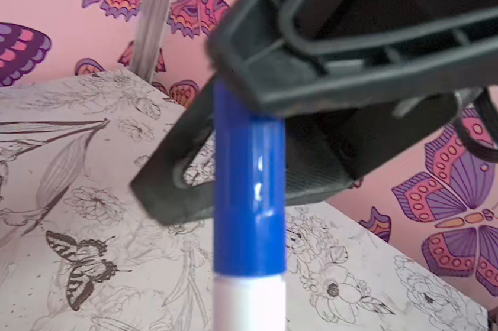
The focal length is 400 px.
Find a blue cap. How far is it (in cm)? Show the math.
Pixel: (250, 241)
Edges: (215, 178), (285, 178)
Size in pixels = 285 - 215 = 70 px
Physical size ≈ 1.2 cm
Distance from the camera = focal length * physical size / size in pixels = 400 * 1.2 / 70 = 6.9 cm
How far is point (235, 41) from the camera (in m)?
0.068
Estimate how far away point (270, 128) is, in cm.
7.0
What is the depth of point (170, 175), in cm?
12.2
